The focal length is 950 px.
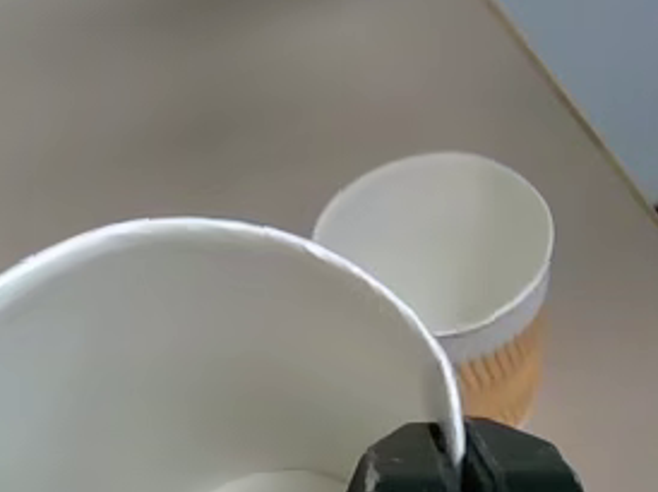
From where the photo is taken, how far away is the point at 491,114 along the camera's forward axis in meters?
0.436

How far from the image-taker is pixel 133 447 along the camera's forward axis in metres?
0.133

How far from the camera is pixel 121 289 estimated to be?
0.349 ft

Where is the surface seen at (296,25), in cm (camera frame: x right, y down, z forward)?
(-1.6, -11.3, 51.0)

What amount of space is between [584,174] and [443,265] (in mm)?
132

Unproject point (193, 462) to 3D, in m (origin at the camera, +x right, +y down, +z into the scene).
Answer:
(-0.021, 0.034, 0.144)

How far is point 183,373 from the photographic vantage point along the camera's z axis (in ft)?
0.403

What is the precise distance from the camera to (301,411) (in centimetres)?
13.5

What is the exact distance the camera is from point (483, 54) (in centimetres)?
46.4

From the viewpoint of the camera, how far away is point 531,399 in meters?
0.324

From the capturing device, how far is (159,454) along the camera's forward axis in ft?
0.455

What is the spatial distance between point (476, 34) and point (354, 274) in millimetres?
400

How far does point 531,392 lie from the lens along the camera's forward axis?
1.040 ft

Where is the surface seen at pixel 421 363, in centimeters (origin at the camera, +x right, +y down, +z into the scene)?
(0.9, 1.2, 9.4)
